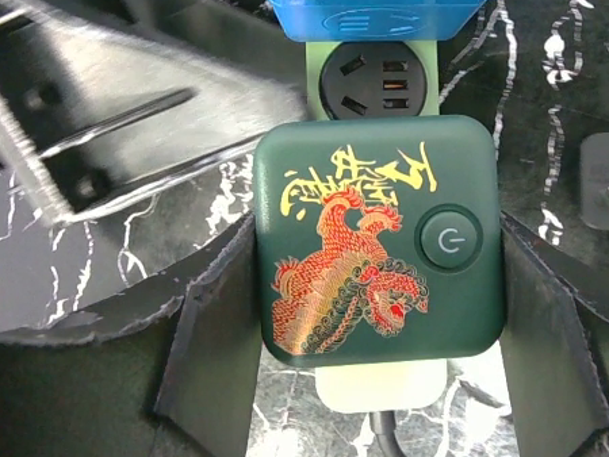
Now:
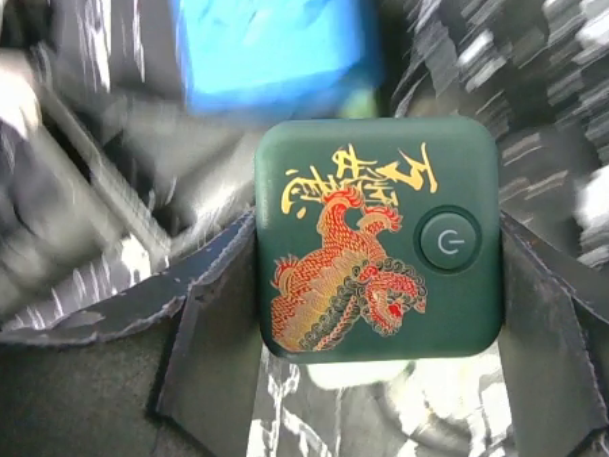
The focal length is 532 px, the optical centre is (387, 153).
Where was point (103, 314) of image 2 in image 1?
on the gripper
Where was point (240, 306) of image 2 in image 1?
on the gripper
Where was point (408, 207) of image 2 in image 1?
moved
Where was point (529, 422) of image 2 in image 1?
on the gripper
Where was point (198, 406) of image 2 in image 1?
on the gripper
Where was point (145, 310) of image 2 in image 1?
on the gripper
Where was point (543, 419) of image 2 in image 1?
on the gripper
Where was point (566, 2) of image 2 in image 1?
out of view
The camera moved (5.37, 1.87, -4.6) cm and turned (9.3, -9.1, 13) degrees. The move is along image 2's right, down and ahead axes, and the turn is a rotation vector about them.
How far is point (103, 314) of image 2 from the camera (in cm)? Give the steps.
Match in image 1: it moves with the camera, so can't triangulate
Depth by eye ≈ 7.9 cm
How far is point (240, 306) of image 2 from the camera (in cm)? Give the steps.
Match in image 1: it moves with the camera, so can't triangulate
Depth by eye ≈ 11.2 cm
